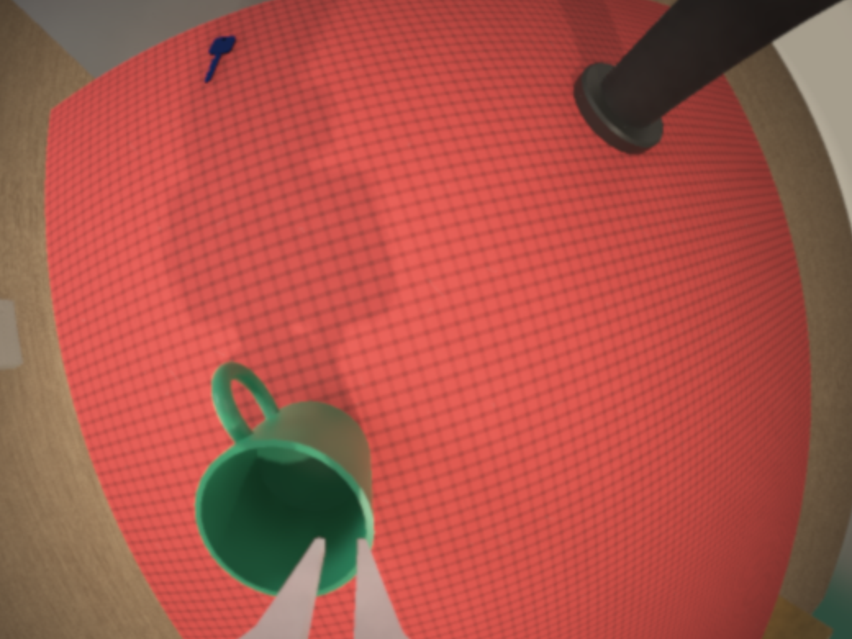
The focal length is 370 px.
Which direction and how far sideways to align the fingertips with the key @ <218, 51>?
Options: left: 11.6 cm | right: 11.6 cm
left: 11.6 cm

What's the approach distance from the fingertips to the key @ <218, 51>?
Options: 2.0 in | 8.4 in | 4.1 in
4.1 in

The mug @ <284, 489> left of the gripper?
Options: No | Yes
Yes

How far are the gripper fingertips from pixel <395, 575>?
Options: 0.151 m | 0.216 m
0.151 m

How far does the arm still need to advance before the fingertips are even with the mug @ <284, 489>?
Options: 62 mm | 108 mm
108 mm

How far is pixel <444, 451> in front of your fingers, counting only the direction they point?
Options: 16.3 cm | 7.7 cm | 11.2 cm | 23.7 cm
11.2 cm

